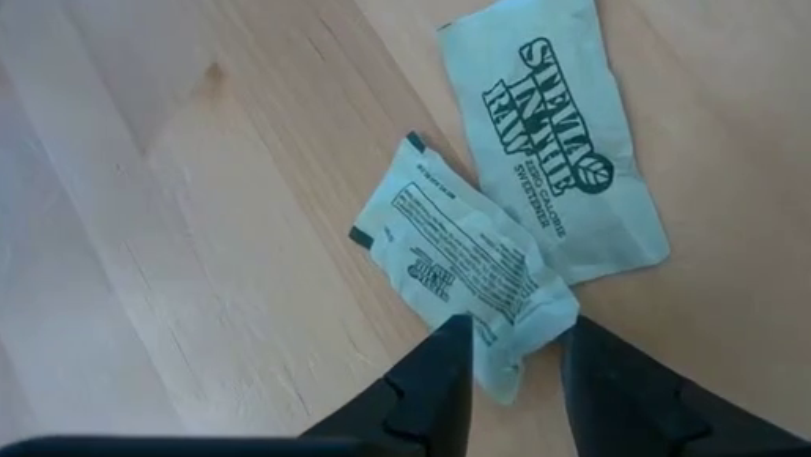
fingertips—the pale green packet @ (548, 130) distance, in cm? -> Around 4.4 centimeters, I'd say.
